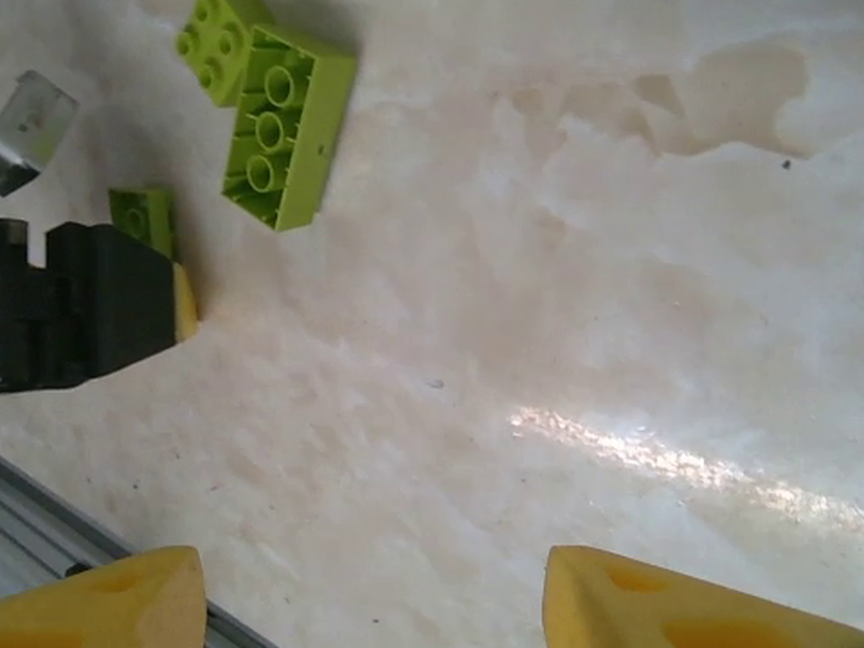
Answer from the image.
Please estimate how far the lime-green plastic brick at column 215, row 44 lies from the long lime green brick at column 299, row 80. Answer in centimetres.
4.1 centimetres or so.

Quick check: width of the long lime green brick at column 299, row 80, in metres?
Approximately 0.037 metres.

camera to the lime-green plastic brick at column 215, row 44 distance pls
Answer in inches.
About 9.9 inches.

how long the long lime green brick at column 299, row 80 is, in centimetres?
That's around 6.5 centimetres.

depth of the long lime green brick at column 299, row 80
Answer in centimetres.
About 23.4 centimetres from the camera.

